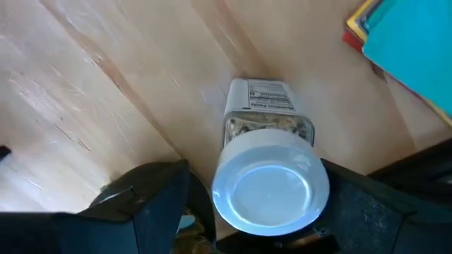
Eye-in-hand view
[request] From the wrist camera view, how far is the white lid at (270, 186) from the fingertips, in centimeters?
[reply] 3.0 centimeters.
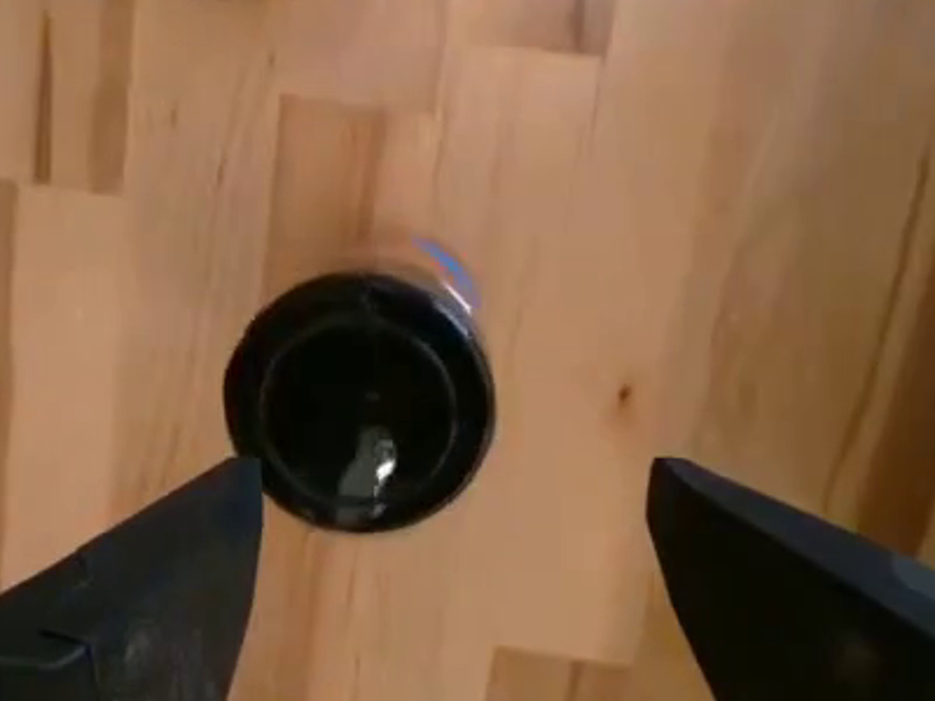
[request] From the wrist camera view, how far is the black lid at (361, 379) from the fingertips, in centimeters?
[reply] 2.3 centimeters.
